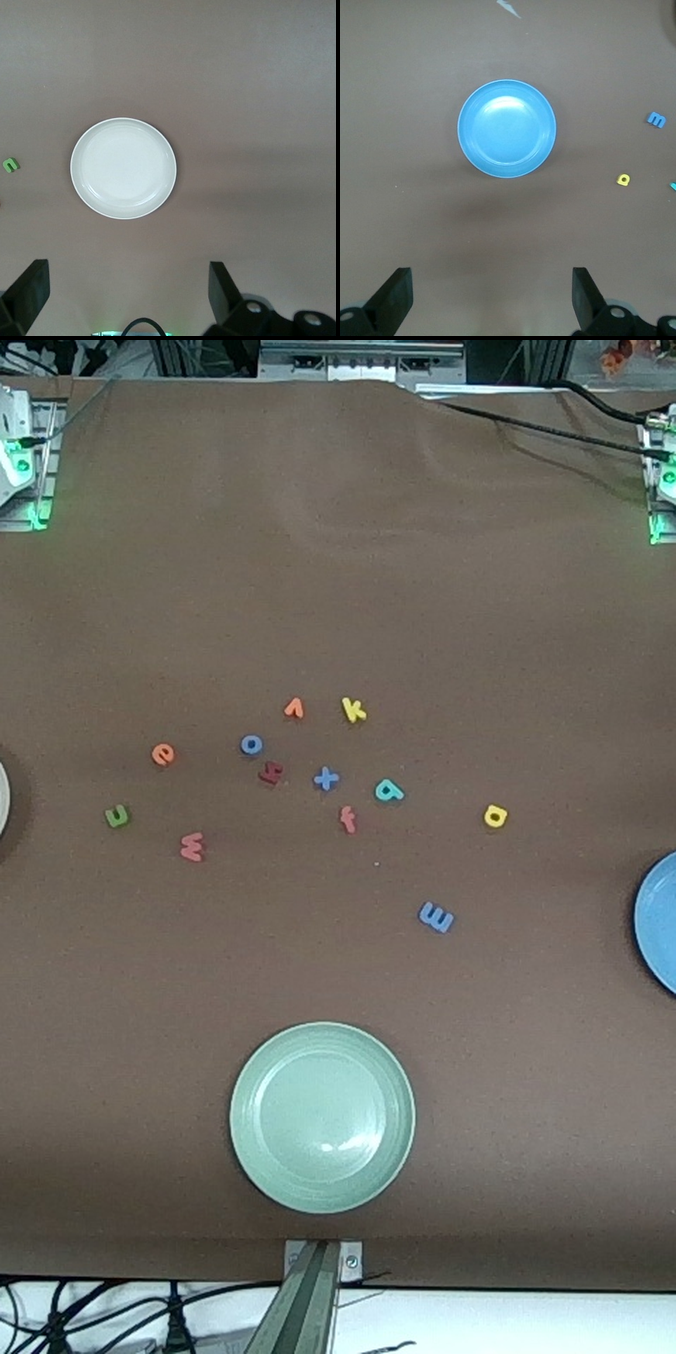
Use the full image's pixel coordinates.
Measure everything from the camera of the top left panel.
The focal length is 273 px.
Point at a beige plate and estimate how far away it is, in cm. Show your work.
Position in the image: (122, 169)
Opposite edges: (70, 168), (176, 168)
Apparent size = 176 - 70 = 106 px
Actual size ~ 20.0 cm
Distance = focal length * actual size / apparent size = 273 * 20.0 / 106 = 51.5 cm
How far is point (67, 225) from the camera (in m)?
0.570
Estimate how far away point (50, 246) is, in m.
0.584
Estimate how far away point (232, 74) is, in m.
0.486
